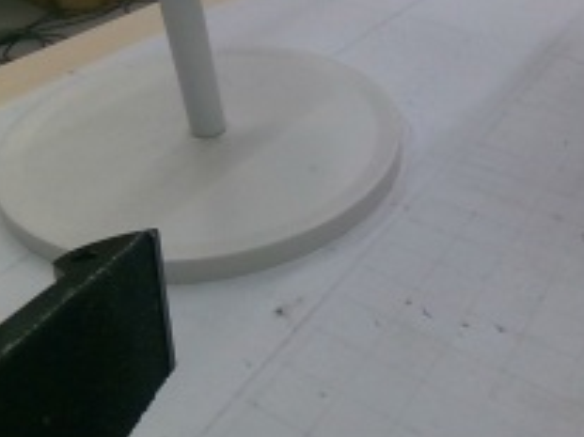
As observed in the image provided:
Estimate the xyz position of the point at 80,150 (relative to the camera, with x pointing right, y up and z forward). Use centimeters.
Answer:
(-10.7, 3.5, 34.1)

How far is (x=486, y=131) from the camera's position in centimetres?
35.0

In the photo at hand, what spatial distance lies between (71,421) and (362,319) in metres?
0.181

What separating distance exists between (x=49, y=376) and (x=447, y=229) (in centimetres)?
23.6

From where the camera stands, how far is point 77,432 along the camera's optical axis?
0.256 feet

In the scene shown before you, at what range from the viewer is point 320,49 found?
1.465ft

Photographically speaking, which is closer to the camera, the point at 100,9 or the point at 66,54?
the point at 66,54

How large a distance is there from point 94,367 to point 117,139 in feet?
0.925

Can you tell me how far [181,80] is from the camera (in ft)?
1.067

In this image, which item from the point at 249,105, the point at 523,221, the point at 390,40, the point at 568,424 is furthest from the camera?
the point at 390,40

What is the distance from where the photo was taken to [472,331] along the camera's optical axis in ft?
0.783

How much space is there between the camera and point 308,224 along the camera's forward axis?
0.281m

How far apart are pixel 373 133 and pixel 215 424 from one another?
181mm

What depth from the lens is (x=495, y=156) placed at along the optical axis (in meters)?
0.329

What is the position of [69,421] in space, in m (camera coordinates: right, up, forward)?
(-0.025, -0.024, 0.076)

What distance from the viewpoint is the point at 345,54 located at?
437 mm

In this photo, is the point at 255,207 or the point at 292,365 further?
the point at 255,207

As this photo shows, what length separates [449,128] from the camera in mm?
356

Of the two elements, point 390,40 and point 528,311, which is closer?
point 528,311

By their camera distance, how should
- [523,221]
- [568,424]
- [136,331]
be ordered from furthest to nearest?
[523,221] > [568,424] > [136,331]

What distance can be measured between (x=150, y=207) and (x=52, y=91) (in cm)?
16.5

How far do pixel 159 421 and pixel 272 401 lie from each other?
3.9cm

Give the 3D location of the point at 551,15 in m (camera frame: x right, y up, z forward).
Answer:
(0.213, 0.168, 0.477)
